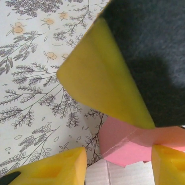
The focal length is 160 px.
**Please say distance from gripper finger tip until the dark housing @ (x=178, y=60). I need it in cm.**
7.2

